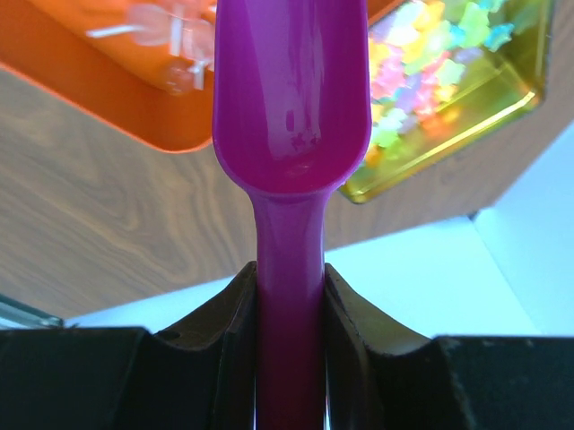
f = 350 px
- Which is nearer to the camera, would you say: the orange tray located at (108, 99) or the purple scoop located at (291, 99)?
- The purple scoop.
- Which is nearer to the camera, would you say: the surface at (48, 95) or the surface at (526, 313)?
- The surface at (48, 95).
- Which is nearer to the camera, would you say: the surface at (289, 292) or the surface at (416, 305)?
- The surface at (289, 292).
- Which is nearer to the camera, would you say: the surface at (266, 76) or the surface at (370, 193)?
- The surface at (266, 76).
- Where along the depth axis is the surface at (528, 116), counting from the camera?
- About 38.6 cm.
